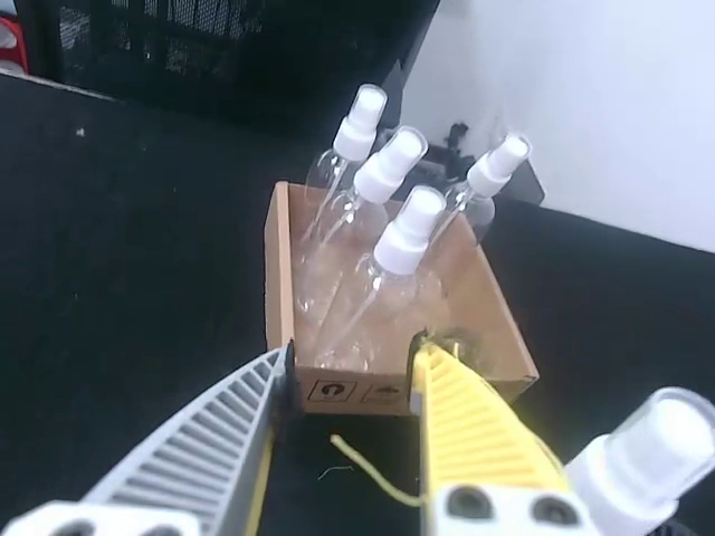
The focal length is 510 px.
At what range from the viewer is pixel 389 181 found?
275mm

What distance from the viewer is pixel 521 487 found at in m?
0.08

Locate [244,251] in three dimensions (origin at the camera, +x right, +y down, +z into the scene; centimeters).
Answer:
(-7.7, -0.8, 38.3)

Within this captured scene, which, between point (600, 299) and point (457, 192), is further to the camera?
point (600, 299)

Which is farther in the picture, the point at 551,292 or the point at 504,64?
the point at 504,64

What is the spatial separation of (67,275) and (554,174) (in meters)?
1.25

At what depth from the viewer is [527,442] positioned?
0.09m

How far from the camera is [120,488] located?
0.264 feet

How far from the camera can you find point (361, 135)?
1.016 ft

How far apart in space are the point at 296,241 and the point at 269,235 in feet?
0.08

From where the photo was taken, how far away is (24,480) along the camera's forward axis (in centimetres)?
24.0

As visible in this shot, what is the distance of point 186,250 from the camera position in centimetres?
36.8

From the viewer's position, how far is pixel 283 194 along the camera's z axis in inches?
14.42

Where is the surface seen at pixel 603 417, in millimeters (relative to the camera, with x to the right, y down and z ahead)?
(189, 113, 372)

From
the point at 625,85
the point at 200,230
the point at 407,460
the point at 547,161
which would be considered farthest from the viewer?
the point at 547,161

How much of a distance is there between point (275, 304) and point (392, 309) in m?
0.08

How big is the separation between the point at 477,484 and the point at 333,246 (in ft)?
0.82
